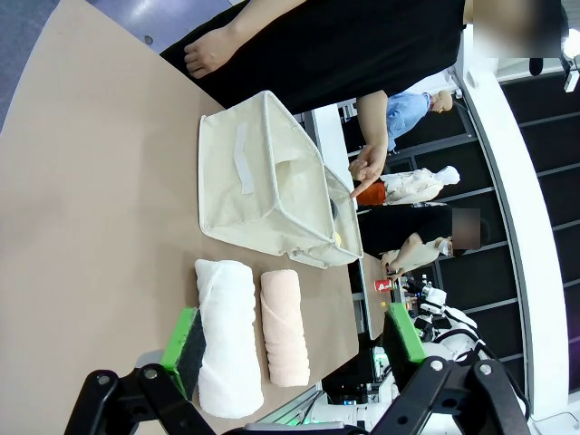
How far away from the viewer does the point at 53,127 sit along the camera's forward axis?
0.273 meters

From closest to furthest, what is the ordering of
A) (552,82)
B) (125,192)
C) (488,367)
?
1. (488,367)
2. (125,192)
3. (552,82)

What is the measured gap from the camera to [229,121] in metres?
0.523

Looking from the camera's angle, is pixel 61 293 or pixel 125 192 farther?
pixel 125 192

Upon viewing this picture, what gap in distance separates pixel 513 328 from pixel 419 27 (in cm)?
391.3

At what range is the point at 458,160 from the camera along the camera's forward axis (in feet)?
12.707

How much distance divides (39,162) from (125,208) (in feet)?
0.401

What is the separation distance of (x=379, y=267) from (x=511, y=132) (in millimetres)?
2739

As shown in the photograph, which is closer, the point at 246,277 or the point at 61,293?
the point at 61,293

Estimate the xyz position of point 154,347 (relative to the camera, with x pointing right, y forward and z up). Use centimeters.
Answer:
(-15.8, 34.7, -14.7)

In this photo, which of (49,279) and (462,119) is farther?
(462,119)

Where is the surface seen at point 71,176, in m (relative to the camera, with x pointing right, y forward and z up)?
(-0.228, 0.291, 0.049)

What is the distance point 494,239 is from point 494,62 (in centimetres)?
236.8

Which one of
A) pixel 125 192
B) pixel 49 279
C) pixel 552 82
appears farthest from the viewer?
pixel 552 82

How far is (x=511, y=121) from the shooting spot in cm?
346.0

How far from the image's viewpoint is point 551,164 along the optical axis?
316.7 cm

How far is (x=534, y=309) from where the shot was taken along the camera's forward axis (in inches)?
115.47

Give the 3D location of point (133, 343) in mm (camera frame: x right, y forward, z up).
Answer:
(-172, 321, -135)

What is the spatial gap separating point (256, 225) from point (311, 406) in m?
0.802

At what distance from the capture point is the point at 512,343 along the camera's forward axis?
121.85 inches

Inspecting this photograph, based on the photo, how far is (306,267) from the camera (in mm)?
849

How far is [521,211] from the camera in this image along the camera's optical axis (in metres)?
3.241

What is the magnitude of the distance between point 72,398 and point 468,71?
16.125 ft
